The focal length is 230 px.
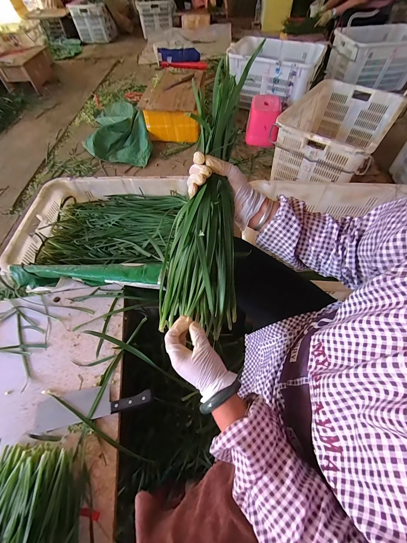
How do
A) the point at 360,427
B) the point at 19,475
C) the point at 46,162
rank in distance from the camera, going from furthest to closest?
1. the point at 46,162
2. the point at 19,475
3. the point at 360,427

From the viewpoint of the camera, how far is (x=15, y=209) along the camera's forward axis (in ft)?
4.879

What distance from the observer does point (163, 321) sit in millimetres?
474

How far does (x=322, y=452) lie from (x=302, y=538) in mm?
85

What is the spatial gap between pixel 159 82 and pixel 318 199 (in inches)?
77.61

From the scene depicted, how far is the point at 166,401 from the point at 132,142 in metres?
1.996

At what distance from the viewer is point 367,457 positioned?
0.225 metres

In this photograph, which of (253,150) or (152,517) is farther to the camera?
(253,150)

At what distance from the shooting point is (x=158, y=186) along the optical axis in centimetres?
102.9

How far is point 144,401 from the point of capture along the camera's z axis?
54.0 cm

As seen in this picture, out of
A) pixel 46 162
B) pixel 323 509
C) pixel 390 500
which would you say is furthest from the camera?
pixel 46 162

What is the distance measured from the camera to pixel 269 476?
11.35 inches

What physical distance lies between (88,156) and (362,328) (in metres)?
2.122

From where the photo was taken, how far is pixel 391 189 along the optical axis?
3.015 feet

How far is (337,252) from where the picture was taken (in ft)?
1.346

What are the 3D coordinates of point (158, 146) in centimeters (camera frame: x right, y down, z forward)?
(-38.7, -107.4, 200.2)

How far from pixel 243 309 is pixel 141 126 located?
6.395 feet

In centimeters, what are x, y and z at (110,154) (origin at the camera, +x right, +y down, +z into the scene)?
(-73.8, -93.1, 184.7)

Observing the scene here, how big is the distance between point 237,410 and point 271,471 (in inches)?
3.01

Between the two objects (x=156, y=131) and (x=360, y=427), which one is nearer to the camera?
(x=360, y=427)

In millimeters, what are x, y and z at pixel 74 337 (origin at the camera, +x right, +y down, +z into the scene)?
(-361, 184, 648)

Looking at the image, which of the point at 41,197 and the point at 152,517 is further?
the point at 41,197

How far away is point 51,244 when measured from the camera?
87.1 centimetres
